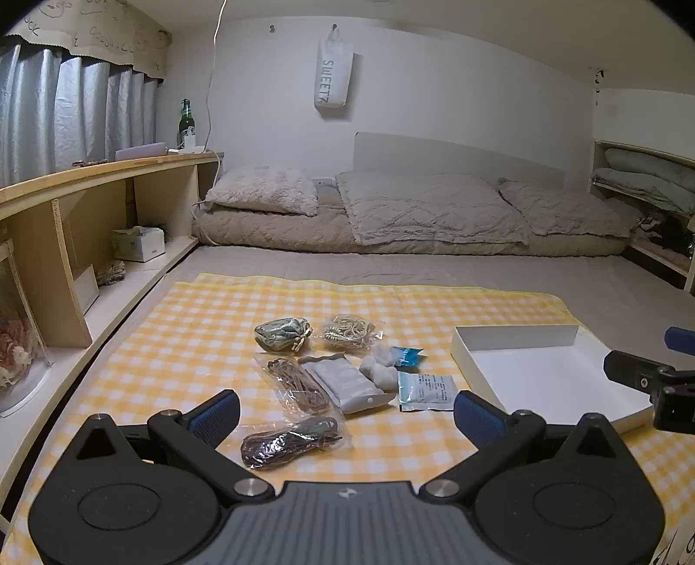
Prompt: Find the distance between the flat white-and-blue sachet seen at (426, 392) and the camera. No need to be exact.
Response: 0.43 m

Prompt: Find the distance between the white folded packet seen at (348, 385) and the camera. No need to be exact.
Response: 0.44 m

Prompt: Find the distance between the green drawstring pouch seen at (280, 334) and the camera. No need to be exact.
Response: 0.51 m

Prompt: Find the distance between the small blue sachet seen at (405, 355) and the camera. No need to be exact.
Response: 0.51 m

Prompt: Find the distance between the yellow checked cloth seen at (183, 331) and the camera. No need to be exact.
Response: 0.53 m

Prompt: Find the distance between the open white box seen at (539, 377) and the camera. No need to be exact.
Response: 0.48 m

